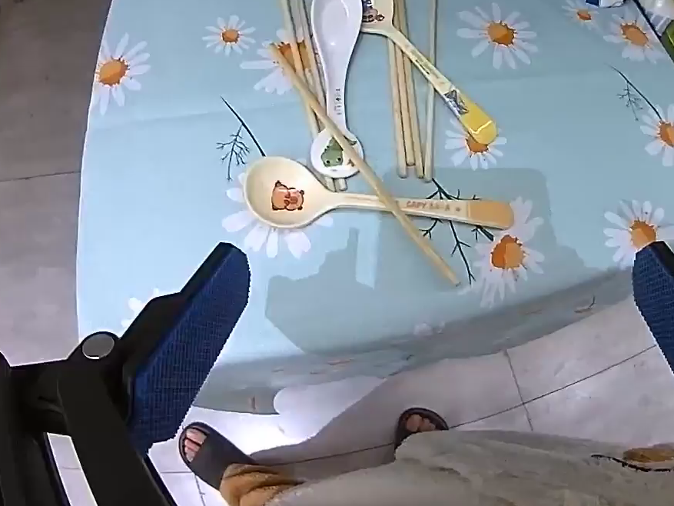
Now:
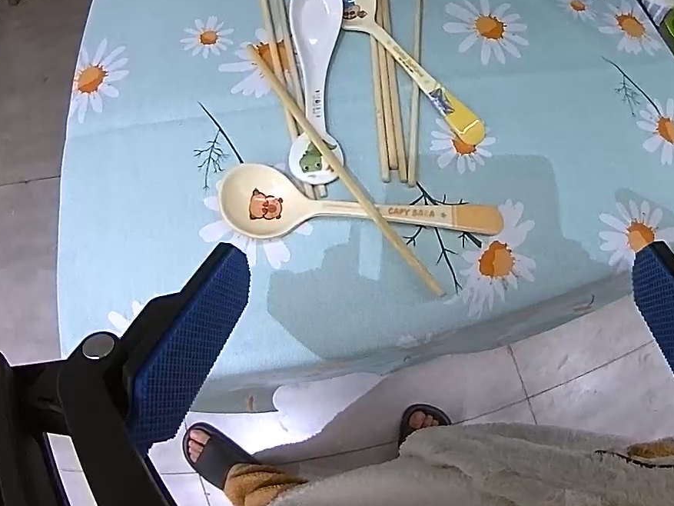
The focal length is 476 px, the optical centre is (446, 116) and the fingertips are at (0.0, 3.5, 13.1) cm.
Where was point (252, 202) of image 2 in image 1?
[274, 194]
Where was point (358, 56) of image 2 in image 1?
[377, 57]
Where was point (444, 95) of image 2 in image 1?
[459, 97]
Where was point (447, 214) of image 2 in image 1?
[461, 208]
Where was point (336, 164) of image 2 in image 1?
[356, 158]
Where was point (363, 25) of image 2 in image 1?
[382, 28]
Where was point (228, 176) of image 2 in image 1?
[252, 168]
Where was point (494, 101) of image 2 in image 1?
[506, 103]
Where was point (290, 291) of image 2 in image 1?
[290, 294]
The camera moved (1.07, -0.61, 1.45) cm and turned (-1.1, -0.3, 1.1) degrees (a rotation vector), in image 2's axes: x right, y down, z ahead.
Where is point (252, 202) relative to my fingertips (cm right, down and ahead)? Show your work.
Same point in image 1: (274, 194)
Lens distortion: too large to triangulate
Depth by eye: about 24.0 cm
Right of the camera: about -10.5 cm
Down from the camera: about 4.7 cm
Offset = (right, down, depth) - fingertips = (-10.5, 4.7, 24.0) - (0.0, 3.5, 13.1) = (-10.5, 1.2, 10.9) cm
If I closed now, would that point be between the fingertips? no
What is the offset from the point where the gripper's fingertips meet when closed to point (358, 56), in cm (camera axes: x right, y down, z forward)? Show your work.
Same point in image 1: (377, 57)
Lens distortion: small
With the camera's turn undone = (377, 57) rotated by (1.1, 0.3, -1.1) degrees = (378, 49)
Parallax in x = 378 - 358 = 20 px
Pixels from centre = 378 - 446 = -68 px
Depth = (focal length * move right - pixels from centre * move ahead) / parallax = (476 * 1.07 - (-68) * 1.45) / 20 = (509.32 - (-98.6)) / 20 = 607.92 / 20 = 30.4 cm
Right of the camera = (x - centre x) * depth / focal length = (358 - 446) * 30.4 / 476 = -5.6 cm
Down from the camera = (y - centre y) * depth / focal length = (56 - 116) * 30.4 / 476 = -3.8 cm
Offset = (right, down, depth) - fingertips = (-5.6, -3.8, 30.4) - (0.0, 3.5, 13.1) = (-5.6, -7.3, 17.3) cm
If I closed now, would that point be between the fingertips? no
